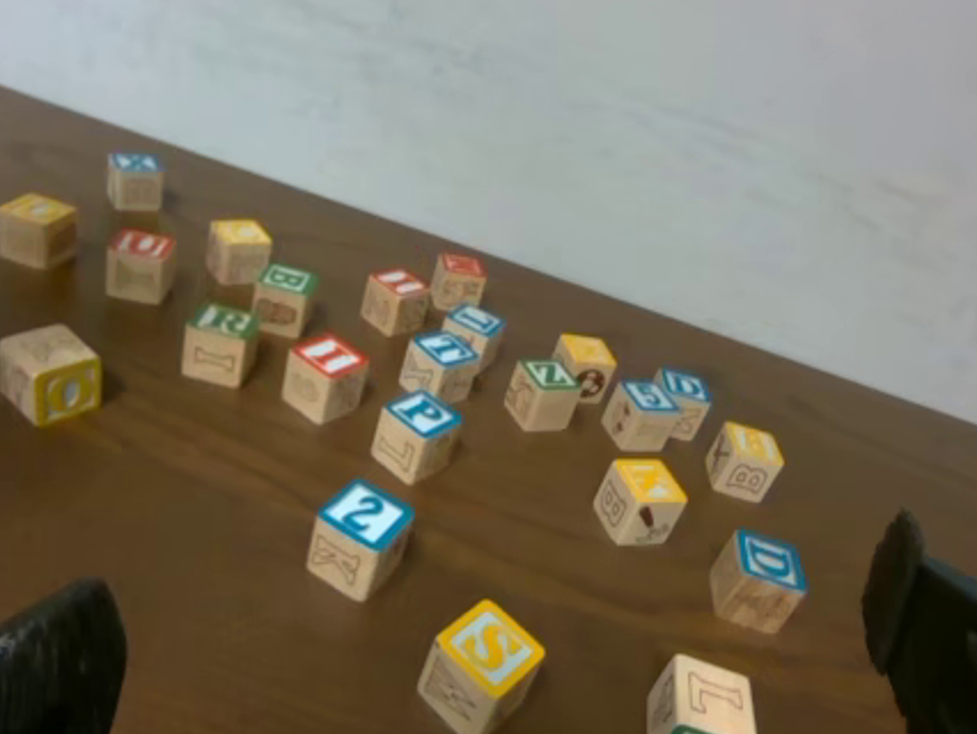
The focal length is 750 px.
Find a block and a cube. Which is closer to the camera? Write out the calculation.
Block: pixel (485, 654), depth ≈ 25.3 cm
Cube: pixel (363, 524), depth ≈ 28.8 cm
Depths: 25.3 < 28.8
Closer: block
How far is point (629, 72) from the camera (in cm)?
53.2
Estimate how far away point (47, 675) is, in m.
0.075
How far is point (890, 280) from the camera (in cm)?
56.1
